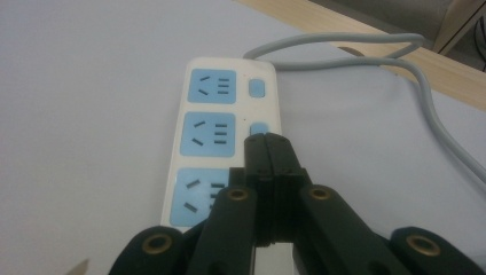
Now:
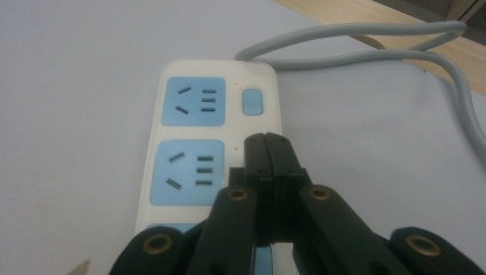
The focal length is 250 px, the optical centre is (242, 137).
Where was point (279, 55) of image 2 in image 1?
[278, 58]
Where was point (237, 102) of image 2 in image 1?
[245, 88]
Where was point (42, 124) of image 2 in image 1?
[89, 104]
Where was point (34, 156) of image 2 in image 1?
[83, 127]
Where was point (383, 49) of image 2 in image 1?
[362, 56]
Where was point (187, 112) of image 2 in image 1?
[207, 94]
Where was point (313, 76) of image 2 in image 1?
[305, 75]
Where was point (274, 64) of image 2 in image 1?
[274, 63]
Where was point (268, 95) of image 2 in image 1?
[269, 84]
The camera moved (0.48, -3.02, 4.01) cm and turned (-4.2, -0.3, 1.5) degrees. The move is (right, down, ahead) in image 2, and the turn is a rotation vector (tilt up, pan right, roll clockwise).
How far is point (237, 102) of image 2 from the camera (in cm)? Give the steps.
Match in image 1: (245, 88)
Lens distortion: small
Without the rotation = (245, 88) rotated by (4.2, 0.3, -1.5) degrees = (245, 69)
Shift in y = 69 - 102 = -33 px
Pixels from centre = 69 - 137 = -68 px
Depth = (focal length * move down - pixels from centre * move ahead) / shift = (250 * (-3.02) - (-68) * 4.01) / (-33) = (-755 - (-272.68)) / (-33) = -482.32 / (-33) = 14.6 cm
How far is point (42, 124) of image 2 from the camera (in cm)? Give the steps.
Match in image 1: (89, 104)
Lens distortion: small
Without the rotation = (89, 104) rotated by (4.2, 0.3, -1.5) degrees = (88, 89)
Shift in x = 88 - 42 = 46 px
Pixels from centre = 88 - 242 = -154 px
Depth = (focal length * move right - pixels from centre * move ahead) / shift = (250 * 0.48 - (-154) * 4.01) / 46 = (120 - (-617.54)) / 46 = 737.54 / 46 = 16.0 cm
